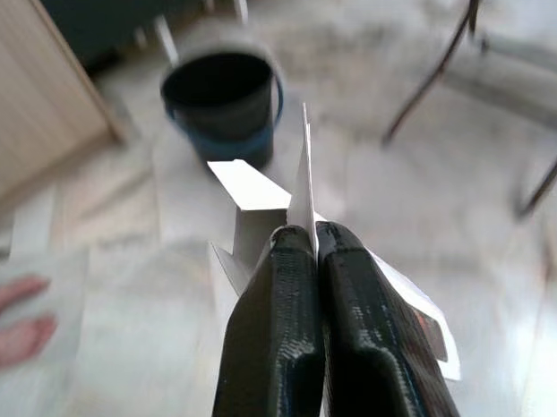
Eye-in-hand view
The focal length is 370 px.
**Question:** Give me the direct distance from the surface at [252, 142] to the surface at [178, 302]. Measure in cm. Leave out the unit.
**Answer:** 44.0

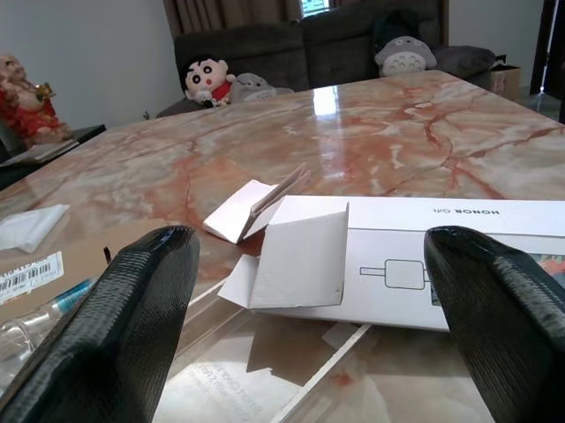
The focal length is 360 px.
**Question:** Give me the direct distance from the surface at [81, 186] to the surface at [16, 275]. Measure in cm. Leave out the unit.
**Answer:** 26.3

